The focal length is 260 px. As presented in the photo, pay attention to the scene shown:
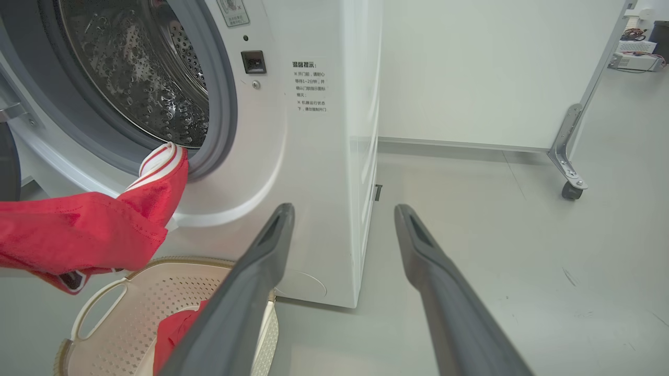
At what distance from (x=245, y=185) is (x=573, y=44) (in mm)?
896

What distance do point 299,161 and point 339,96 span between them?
0.089 m

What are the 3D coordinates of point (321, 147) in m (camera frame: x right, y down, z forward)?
(-0.012, -0.043, 0.274)

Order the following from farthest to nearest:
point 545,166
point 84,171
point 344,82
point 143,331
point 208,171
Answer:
point 545,166, point 143,331, point 84,171, point 208,171, point 344,82

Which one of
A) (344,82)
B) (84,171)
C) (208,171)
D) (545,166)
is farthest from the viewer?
(545,166)

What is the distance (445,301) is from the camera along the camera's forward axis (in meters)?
0.066

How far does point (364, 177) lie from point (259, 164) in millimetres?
182

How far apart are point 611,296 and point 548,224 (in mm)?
209

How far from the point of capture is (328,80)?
0.228 meters

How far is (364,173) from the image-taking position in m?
0.431

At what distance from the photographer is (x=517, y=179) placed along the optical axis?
82.3 centimetres

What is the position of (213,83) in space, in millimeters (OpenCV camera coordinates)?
(-125, -110, 266)

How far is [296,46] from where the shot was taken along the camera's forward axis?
0.215 meters

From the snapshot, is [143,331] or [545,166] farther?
[545,166]

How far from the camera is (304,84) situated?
0.766ft

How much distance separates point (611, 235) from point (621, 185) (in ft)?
0.902

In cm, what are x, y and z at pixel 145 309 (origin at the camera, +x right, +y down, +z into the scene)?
(-35.5, 23.0, 47.5)

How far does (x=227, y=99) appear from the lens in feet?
0.908

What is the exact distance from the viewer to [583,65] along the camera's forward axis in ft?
2.192

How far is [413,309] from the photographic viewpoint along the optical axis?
514 millimetres

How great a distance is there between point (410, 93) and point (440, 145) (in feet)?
0.958

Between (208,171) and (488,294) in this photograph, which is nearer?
(208,171)
